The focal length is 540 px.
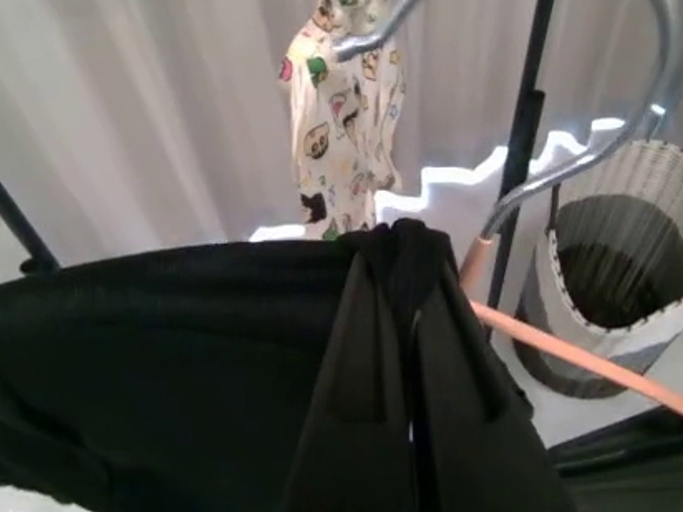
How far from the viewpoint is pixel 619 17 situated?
148.8cm

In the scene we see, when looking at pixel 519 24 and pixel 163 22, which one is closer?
pixel 163 22

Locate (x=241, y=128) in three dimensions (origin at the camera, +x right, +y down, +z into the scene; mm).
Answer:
(-241, -307, 1314)

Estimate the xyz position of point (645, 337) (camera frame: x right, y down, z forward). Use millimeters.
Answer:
(530, 142, 924)

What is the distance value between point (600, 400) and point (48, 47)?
1.392 meters

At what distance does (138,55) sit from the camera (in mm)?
1108

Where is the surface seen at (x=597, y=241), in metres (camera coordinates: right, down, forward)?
(0.640, -0.036, 1.336)

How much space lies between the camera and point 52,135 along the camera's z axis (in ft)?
3.814

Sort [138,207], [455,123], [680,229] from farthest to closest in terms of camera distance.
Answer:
1. [455,123]
2. [138,207]
3. [680,229]

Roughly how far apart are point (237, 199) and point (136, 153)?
0.959 ft

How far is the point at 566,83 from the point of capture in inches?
62.94

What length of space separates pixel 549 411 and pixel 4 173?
1.324 m

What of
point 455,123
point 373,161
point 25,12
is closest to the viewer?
point 373,161

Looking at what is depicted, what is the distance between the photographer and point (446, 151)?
5.363 feet

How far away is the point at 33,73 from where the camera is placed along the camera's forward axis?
41.78 inches

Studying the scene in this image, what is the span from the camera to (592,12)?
4.730 ft

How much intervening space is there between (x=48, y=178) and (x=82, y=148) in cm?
10.5

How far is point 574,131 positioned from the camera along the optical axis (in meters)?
1.760

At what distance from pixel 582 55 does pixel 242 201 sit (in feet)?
3.453

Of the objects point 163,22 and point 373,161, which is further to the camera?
point 163,22

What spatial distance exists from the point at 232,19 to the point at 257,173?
0.404 m

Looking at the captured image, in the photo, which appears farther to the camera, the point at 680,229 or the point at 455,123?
the point at 455,123

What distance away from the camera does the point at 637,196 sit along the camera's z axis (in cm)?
123.0
